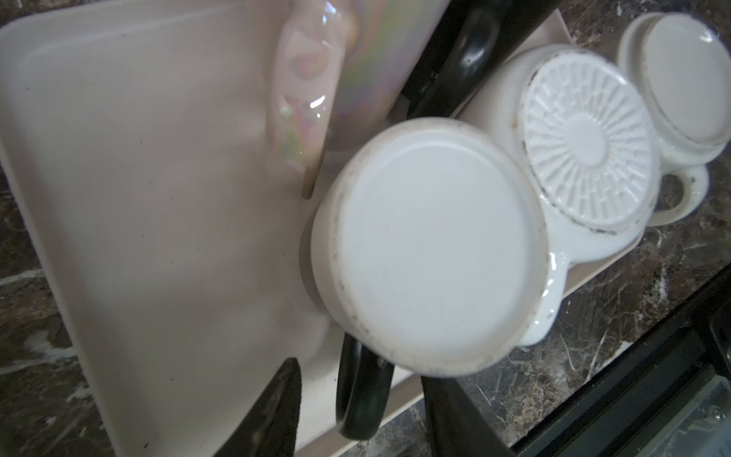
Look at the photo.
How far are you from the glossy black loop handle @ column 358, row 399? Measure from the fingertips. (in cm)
Approximately 1.4 centimeters
